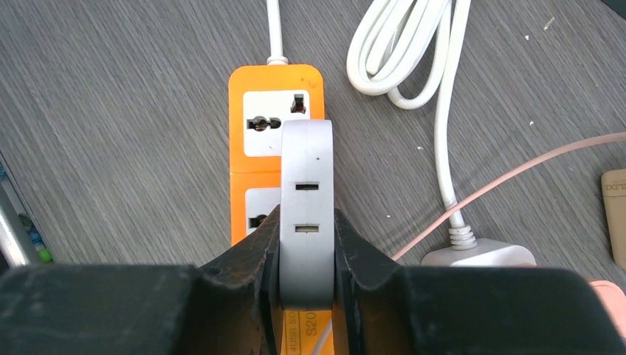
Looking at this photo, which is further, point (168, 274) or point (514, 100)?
point (514, 100)

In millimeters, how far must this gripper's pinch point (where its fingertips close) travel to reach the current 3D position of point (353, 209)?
48

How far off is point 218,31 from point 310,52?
5.8 cm

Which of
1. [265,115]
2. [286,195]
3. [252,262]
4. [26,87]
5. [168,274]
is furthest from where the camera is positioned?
[26,87]

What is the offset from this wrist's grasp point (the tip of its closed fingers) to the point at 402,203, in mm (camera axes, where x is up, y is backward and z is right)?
(2, -41, 55)

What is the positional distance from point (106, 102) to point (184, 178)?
0.07m

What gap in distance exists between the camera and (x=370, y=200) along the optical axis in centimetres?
19.0

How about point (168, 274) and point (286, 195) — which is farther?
point (286, 195)

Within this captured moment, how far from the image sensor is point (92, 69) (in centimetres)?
19.2

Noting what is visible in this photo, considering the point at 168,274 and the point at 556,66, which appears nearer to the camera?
the point at 168,274

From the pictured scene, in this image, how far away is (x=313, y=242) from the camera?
0.336 feet

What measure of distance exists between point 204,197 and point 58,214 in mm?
85

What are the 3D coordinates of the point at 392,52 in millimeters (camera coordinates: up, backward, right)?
(68, -171, 42)

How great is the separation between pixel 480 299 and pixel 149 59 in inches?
8.56

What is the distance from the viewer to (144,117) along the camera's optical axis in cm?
19.1

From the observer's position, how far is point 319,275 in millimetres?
102

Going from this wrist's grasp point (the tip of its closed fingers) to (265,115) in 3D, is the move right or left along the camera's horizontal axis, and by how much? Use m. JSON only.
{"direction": "left", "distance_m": 0.022}

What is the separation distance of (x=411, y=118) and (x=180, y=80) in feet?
0.47

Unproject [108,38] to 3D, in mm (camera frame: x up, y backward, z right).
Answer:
(86, -194, -127)

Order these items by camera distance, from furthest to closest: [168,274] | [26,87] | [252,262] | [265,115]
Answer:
[26,87] > [265,115] > [252,262] > [168,274]

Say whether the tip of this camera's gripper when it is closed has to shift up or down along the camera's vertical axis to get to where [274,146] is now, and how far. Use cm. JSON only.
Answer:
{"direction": "up", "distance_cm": 3.3}

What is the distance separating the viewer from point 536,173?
194 millimetres

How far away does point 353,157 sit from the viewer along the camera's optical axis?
19.2 centimetres

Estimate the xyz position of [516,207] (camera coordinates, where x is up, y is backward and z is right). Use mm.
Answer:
(-18, -192, 122)

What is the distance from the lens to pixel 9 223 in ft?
0.60

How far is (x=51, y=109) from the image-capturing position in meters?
0.19

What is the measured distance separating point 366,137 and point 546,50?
130 mm
